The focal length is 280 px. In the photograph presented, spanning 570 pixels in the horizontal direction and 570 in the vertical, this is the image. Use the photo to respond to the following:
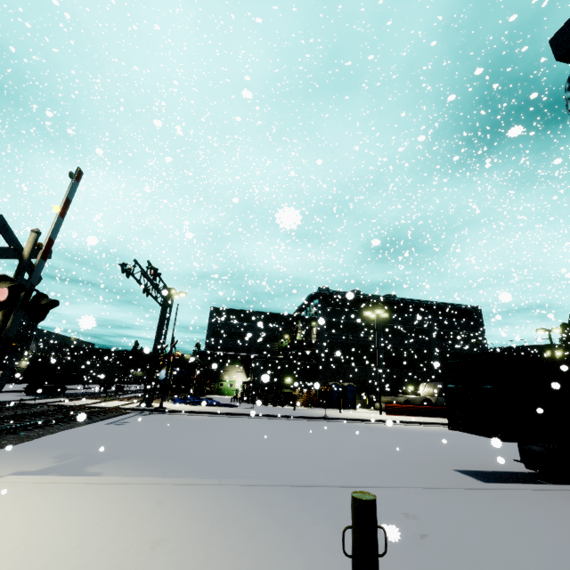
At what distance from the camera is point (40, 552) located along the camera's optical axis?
3.36 metres

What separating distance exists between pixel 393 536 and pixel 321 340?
3507cm

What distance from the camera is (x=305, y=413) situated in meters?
23.3

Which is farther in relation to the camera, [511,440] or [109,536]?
[511,440]

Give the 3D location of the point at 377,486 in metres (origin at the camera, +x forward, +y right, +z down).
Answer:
(6.37, 2.06, 4.51)

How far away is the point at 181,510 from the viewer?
15.3 feet

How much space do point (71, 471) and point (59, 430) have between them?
6414mm

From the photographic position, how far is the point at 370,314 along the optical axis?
99.6 ft

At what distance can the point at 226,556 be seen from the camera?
3.49 meters

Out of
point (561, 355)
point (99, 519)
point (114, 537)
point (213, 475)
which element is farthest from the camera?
point (561, 355)

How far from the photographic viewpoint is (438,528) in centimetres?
457

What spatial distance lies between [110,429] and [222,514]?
1098cm

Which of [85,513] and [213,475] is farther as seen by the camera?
[213,475]

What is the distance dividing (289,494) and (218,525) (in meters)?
1.82

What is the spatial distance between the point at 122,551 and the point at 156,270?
1552 cm

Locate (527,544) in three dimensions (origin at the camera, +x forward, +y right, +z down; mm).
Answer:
(4250, 3619, 3871)

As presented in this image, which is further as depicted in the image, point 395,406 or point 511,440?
point 395,406

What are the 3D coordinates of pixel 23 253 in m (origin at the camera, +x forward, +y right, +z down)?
(6.51, -5.97, -0.72)

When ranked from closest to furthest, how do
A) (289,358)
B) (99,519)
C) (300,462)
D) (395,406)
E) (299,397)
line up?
(99,519), (300,462), (395,406), (299,397), (289,358)

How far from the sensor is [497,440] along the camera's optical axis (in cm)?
315

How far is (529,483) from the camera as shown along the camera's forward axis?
8445 mm

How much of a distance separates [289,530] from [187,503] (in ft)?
6.22

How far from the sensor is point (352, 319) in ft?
128
